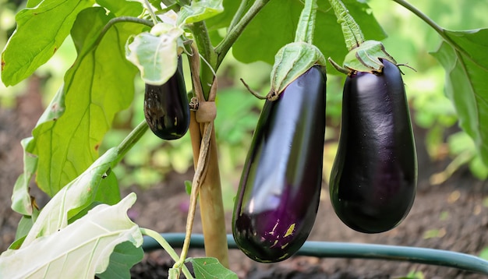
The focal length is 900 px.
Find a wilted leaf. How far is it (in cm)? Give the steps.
Location: (85, 100)
Edge pixels: (49, 194), (119, 22)
Size in pixels = sqrt((119 - 49)^2 + (194 - 22)^2) = 186 px
Actual size: about 20.4 cm
Distance = focal length * actual size / size in pixels = 900 * 20.4 / 186 = 98.7 cm
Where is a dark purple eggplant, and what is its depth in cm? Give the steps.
Location: (282, 171)
Edge pixels: (260, 260), (312, 67)
Size in pixels = sqrt((312 - 260)^2 + (260 - 67)^2) = 200 px
Actual size: about 16.0 cm
Distance = focal length * actual size / size in pixels = 900 * 16.0 / 200 = 72.0 cm
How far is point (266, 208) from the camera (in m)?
0.71
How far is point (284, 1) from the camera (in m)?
0.98
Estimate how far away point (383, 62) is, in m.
0.76
